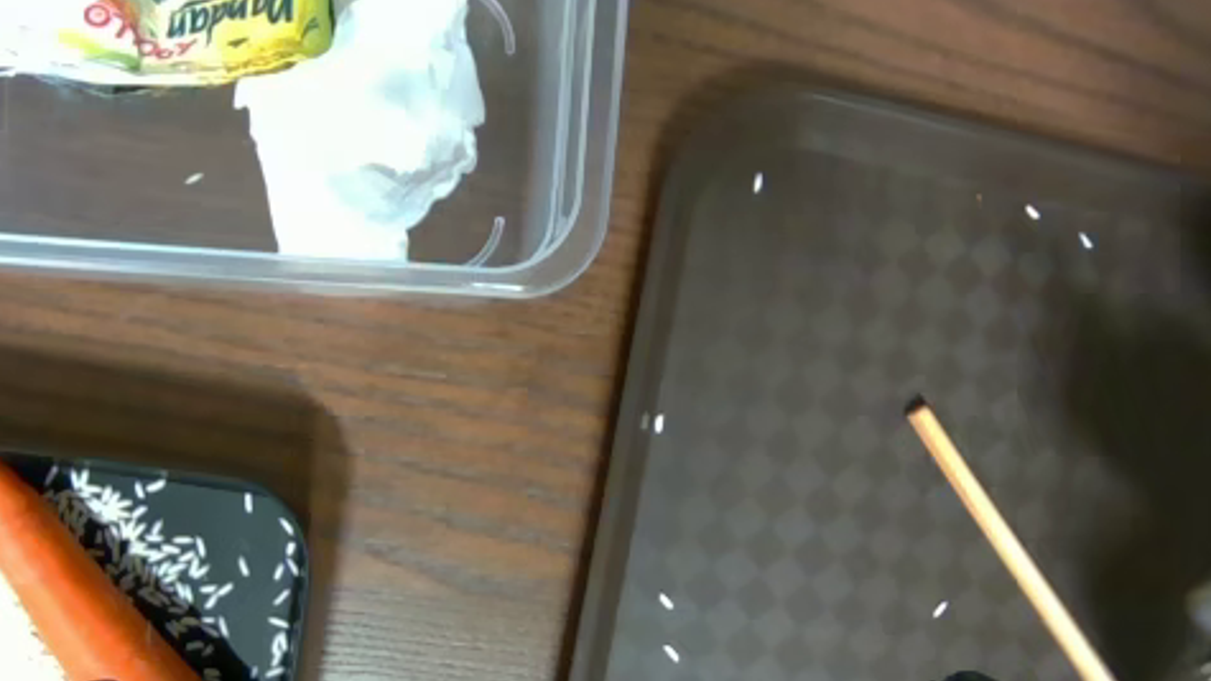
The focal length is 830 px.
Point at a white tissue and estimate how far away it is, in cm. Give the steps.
Location: (365, 118)
Edges: (251, 113), (483, 113)
Size in the image = 483 - 251 = 232 px
True size ≈ 7.0 cm
Distance from the camera = focal length * true size / size in the image = 830 * 7.0 / 232 = 25.0 cm
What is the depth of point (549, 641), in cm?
28.2
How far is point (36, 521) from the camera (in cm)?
24.6
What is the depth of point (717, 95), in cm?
28.2
